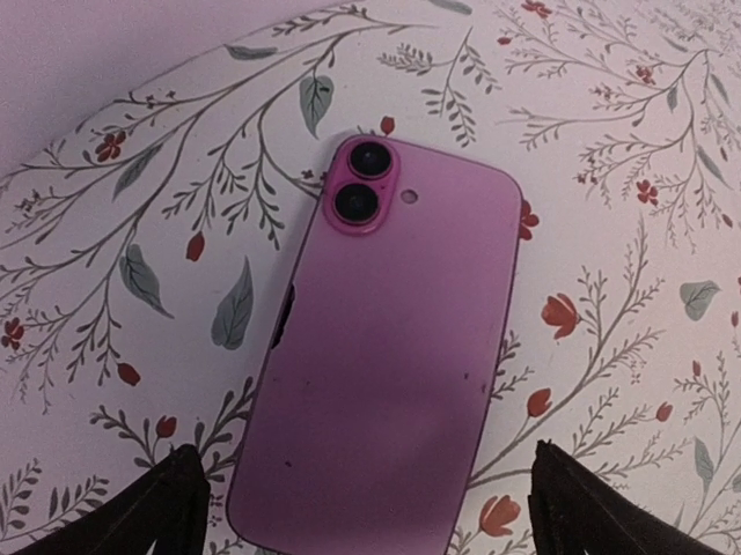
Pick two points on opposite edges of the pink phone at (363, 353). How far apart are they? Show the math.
Actual size ≈ 6.9 cm
Edges: (278, 329), (490, 389)
Size in pixels = √((490 − 278)² + (389 − 329)²) = 220 px
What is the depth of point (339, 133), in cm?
14.8
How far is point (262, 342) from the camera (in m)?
0.124
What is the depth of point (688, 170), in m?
0.155
